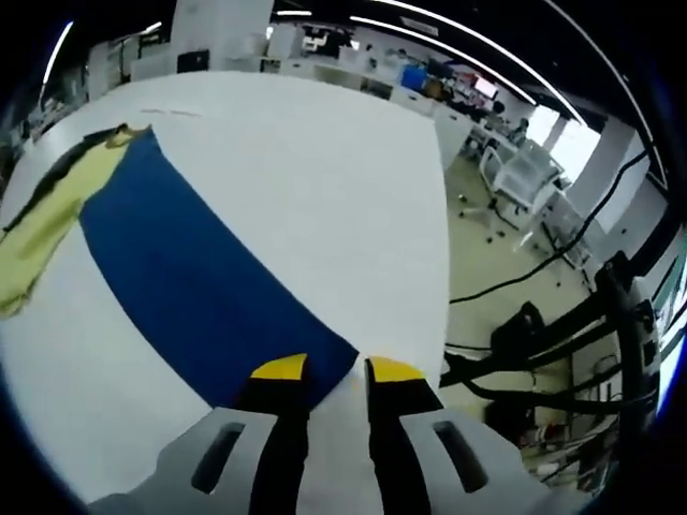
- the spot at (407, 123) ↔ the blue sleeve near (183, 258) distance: 61 cm
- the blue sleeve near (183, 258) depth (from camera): 14 cm
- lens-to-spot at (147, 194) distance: 17 cm
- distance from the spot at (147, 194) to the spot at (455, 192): 240 cm
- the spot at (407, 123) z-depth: 53 cm
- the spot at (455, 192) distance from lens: 204 cm
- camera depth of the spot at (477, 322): 114 cm
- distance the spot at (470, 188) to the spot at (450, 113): 101 cm
